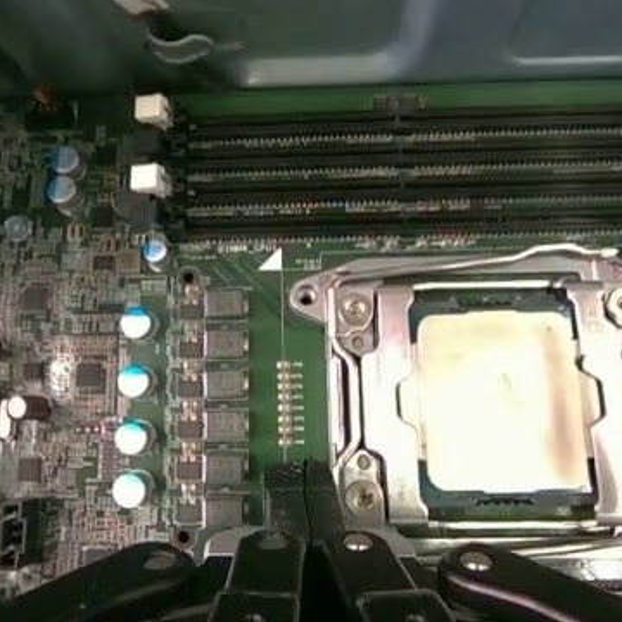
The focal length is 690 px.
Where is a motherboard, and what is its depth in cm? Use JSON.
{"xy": [171, 291], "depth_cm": 18.8}
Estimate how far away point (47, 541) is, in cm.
17.1
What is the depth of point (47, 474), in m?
0.176
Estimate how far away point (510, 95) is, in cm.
19.8
